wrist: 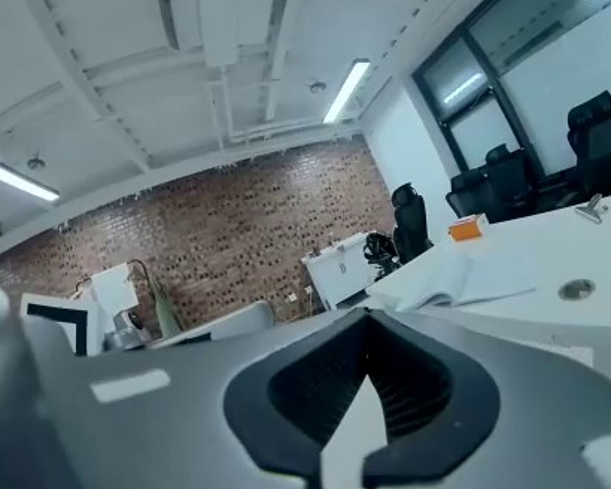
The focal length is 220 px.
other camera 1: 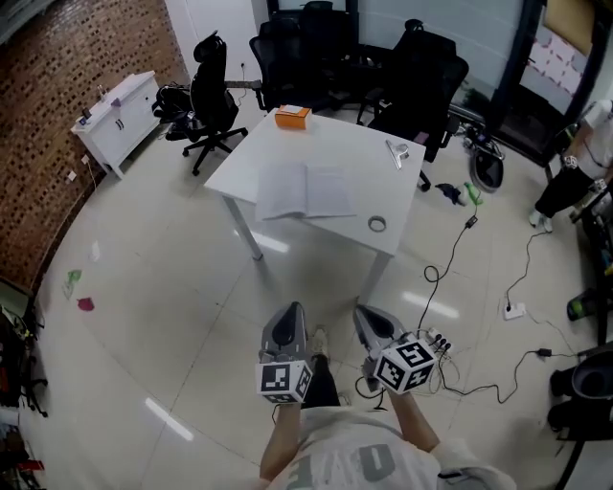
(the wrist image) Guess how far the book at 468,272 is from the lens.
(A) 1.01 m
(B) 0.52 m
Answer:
(B)
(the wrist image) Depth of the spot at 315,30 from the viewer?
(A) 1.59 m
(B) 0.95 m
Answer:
(A)
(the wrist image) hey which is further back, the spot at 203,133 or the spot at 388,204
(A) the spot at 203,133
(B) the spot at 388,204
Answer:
(B)
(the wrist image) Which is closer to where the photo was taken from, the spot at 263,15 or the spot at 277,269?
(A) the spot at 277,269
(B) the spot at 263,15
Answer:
(B)
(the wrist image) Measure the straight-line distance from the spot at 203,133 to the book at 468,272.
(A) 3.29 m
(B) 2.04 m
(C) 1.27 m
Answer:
(A)
